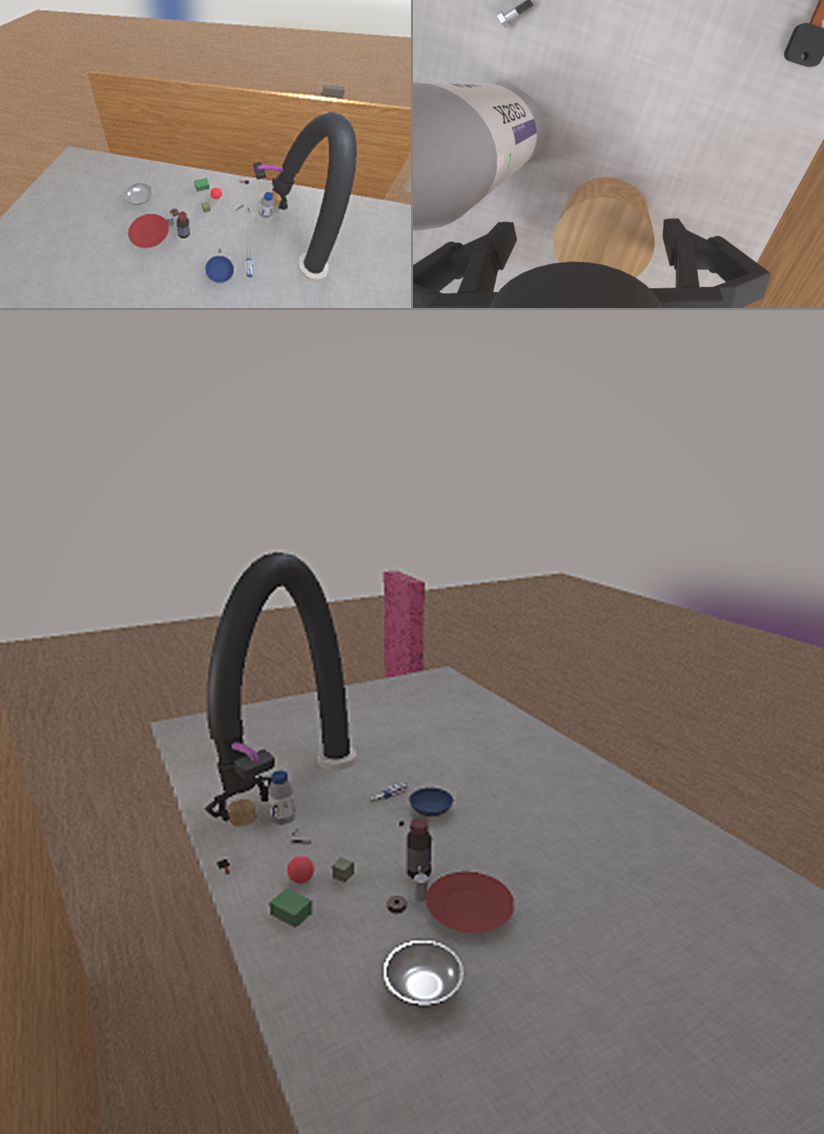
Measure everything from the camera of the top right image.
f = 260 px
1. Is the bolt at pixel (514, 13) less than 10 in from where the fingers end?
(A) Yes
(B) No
(A) Yes
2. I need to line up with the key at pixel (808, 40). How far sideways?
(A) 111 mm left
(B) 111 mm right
(B) 111 mm right
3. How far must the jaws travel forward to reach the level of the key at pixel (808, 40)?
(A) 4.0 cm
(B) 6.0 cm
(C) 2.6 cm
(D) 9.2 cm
(C) 2.6 cm
